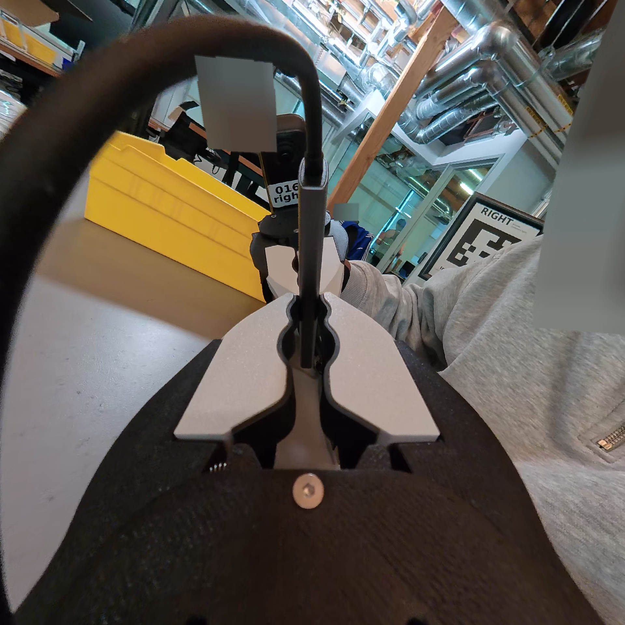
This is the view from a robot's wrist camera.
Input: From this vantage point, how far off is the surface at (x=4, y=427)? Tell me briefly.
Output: Somewhere near 11.6 centimetres.
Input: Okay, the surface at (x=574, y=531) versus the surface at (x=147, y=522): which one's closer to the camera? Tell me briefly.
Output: I'd say the surface at (x=147, y=522).
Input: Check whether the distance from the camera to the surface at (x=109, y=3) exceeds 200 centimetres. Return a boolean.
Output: True
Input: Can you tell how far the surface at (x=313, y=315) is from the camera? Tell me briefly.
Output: Approximately 13.0 centimetres.
